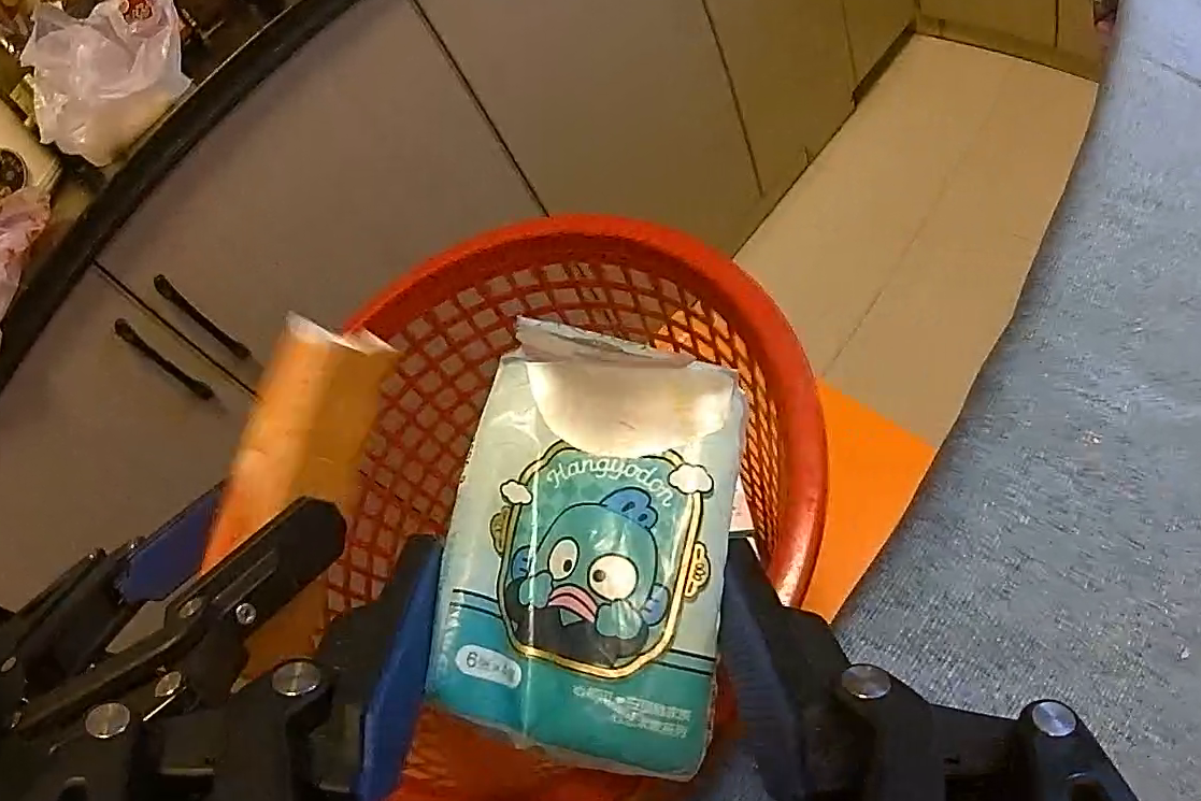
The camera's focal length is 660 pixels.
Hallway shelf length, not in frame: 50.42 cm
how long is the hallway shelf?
50.42 cm
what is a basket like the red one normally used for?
Holding trash or loose items
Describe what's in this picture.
A gripper holds a small cartoon-printed pack over a red plastic basket on a tiled floor, next to some cabinets.
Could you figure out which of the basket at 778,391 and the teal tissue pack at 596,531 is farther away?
The basket
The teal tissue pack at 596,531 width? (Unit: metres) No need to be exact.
Roughly 0.05 m
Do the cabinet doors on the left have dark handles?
Yes, there are two dark handles on them.
